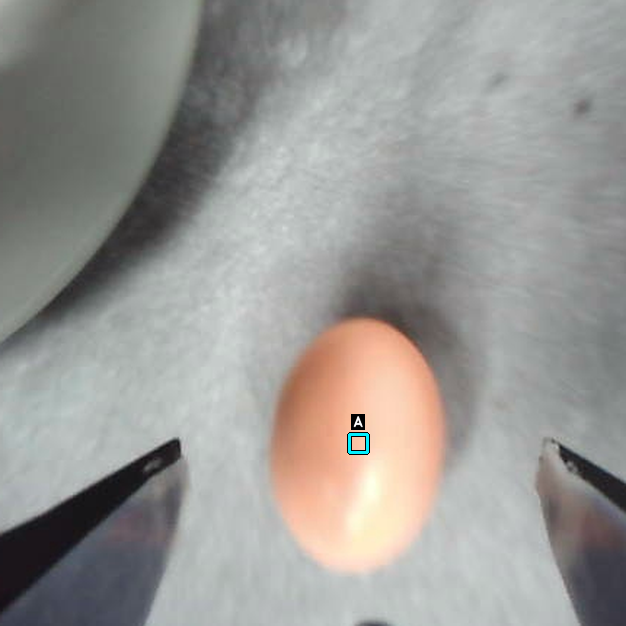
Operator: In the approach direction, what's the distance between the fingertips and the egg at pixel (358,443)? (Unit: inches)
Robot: approximately 0.7 in
